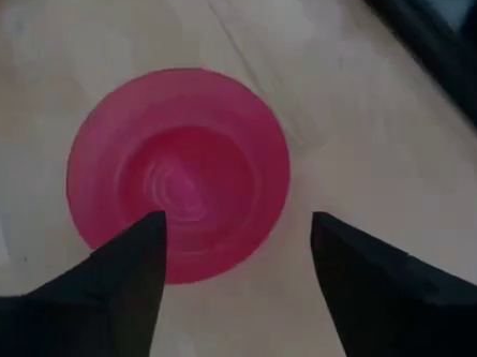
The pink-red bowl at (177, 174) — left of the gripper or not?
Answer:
Yes
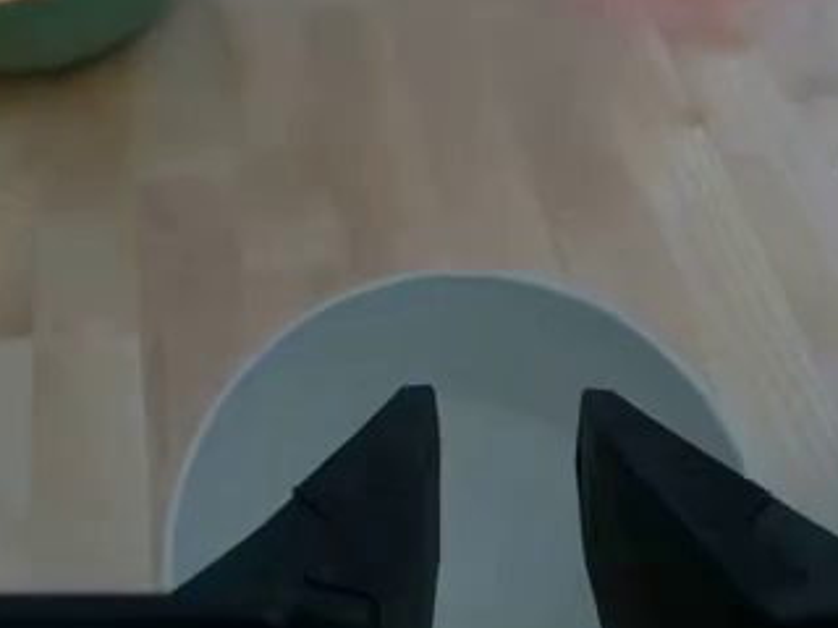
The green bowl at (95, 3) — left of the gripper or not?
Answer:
Yes
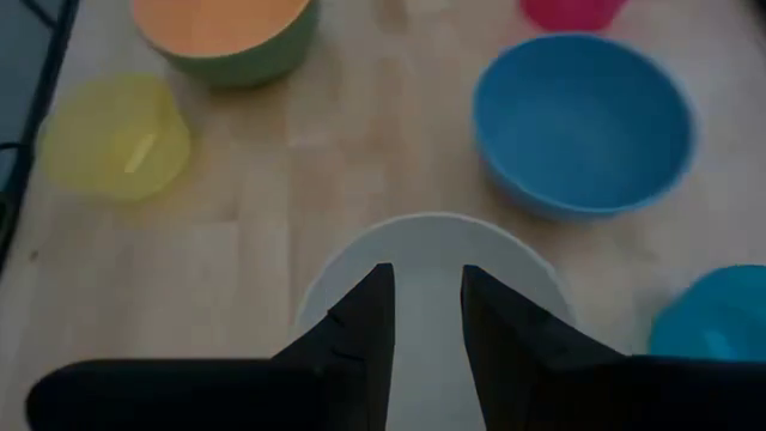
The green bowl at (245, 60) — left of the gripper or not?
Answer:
Yes
